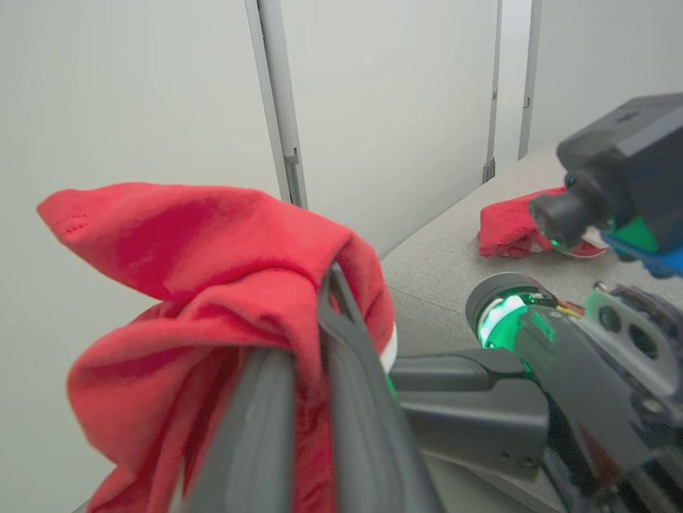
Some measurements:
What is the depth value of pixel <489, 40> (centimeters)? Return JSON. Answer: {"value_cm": 128.3}
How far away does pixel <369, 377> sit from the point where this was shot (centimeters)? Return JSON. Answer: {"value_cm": 6.5}
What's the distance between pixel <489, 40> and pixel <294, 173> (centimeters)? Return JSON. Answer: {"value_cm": 106.0}
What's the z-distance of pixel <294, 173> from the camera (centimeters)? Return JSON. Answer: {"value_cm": 73.4}
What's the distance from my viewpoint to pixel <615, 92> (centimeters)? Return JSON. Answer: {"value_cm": 116.1}
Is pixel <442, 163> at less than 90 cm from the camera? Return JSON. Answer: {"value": false}
